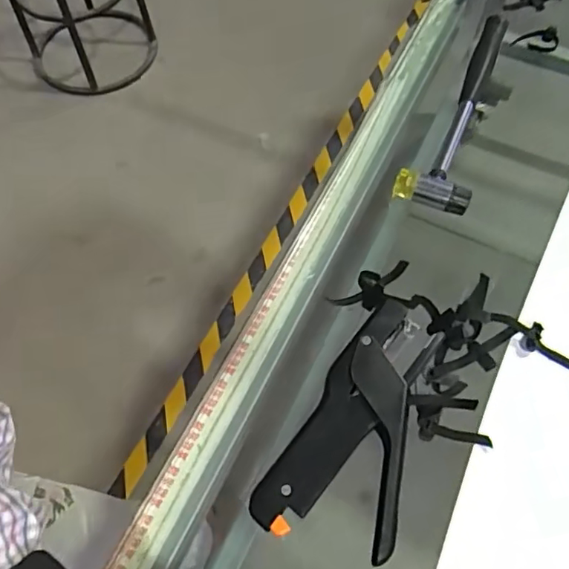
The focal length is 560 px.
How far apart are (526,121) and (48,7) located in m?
1.317

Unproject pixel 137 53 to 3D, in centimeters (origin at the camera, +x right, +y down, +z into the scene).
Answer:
(-45.3, -71.2, 173.2)

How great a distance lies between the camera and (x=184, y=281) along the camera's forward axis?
1.348 metres

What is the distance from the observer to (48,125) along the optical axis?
162.9 centimetres

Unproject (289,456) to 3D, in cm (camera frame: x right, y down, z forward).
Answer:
(0.3, 10.9, 35.4)

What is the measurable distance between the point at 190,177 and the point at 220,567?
0.997 meters

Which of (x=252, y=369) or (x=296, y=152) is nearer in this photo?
(x=252, y=369)

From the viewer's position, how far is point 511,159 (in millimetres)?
1472

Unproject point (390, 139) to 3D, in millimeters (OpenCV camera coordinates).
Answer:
(98, -134, 519)

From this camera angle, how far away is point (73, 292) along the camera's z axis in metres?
1.374

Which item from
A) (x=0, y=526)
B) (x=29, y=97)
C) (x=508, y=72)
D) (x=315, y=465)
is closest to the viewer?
(x=0, y=526)

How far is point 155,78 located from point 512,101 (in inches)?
40.29

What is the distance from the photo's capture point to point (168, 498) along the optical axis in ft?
1.243

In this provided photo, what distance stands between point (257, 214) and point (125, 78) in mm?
638

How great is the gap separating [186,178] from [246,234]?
0.861 feet

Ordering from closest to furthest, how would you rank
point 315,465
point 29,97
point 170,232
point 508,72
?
point 315,465
point 508,72
point 170,232
point 29,97

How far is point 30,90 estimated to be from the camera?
1665 millimetres

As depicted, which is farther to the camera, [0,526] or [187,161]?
[187,161]

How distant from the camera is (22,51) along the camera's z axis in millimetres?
1655

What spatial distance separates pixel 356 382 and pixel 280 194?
1053 mm

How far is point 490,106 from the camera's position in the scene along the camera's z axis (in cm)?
141.7

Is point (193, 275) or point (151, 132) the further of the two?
point (151, 132)

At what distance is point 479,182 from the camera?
147.1 centimetres
